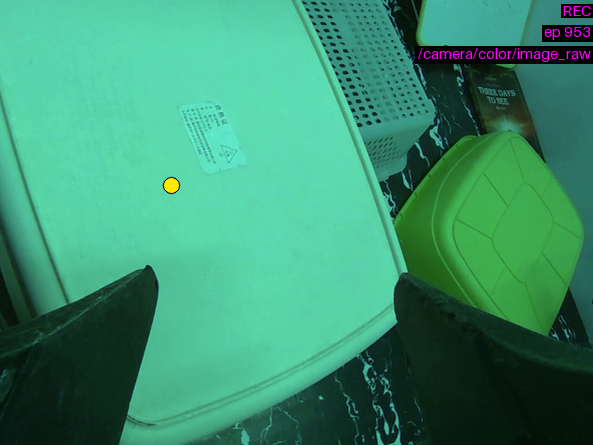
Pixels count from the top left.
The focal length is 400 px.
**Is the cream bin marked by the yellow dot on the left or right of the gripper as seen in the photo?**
Left.

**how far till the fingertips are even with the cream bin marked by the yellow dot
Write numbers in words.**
Eight centimetres.

